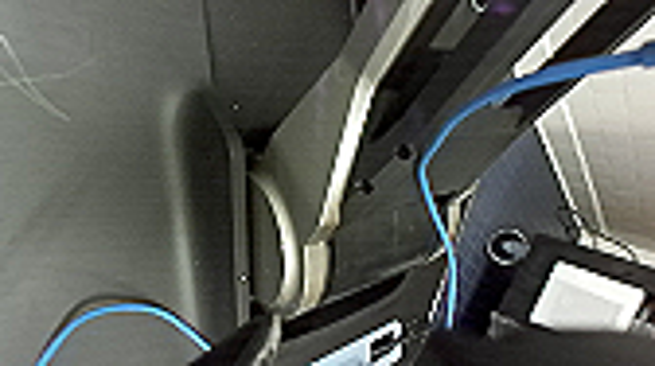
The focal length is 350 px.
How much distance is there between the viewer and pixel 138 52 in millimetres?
239

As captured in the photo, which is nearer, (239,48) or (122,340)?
(122,340)

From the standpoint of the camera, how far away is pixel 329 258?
234 mm

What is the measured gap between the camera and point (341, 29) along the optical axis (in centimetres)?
37.7

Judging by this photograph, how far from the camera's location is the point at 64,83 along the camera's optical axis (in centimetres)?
21.6

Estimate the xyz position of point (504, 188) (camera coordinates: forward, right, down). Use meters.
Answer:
(1.299, 0.679, -0.015)

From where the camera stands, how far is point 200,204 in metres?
0.260

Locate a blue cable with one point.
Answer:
[430, 196]

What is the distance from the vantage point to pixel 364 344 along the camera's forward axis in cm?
39.8

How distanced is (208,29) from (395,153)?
0.208 metres

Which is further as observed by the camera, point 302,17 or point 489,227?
point 489,227

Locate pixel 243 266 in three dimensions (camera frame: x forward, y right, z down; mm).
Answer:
(266, -60, 56)

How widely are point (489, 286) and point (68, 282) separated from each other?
1.414m

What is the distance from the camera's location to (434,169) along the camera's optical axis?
8.48 inches

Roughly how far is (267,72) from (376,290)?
9.95 inches

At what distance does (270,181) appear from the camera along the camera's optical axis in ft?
0.792

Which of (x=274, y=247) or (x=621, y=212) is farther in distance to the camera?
(x=621, y=212)

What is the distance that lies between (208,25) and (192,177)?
0.133 m
